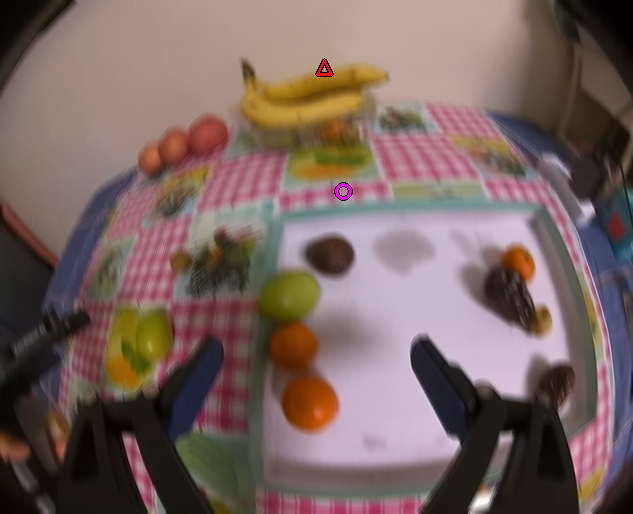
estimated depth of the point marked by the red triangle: 29.9 cm.
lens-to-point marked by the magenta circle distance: 24.0 cm.
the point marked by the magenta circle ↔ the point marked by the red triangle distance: 26.8 cm.
